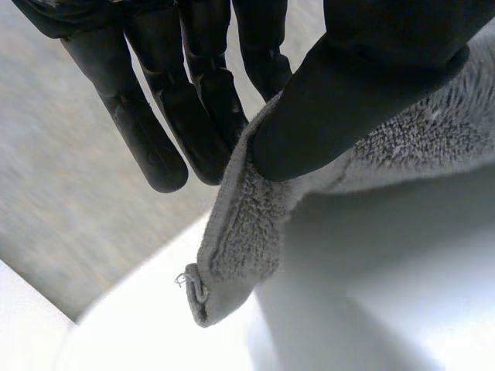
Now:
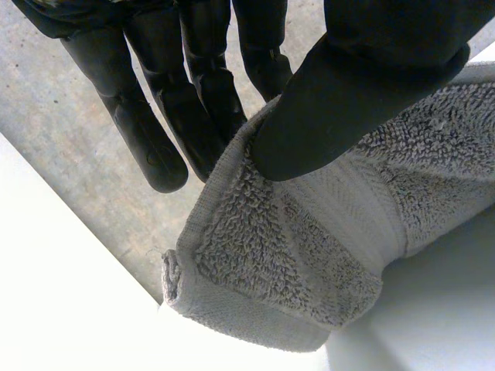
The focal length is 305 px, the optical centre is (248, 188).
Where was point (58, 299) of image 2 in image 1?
out of view
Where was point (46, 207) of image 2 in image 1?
out of view
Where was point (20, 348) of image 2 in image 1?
out of view
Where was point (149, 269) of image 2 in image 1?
[62, 282]
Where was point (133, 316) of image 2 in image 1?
[32, 343]
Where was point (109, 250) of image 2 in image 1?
[7, 262]
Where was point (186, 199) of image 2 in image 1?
[105, 199]
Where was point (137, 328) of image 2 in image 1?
[35, 358]
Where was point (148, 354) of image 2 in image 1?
out of view
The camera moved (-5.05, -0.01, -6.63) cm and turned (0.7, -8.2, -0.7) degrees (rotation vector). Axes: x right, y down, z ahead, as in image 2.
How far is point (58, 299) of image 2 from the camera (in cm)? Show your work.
Same point in image 1: out of view, so can't triangulate
Depth by eye ≈ 45.4 cm
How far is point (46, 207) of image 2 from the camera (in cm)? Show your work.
Same point in image 1: out of view, so can't triangulate
Depth by eye ≈ 58.0 cm
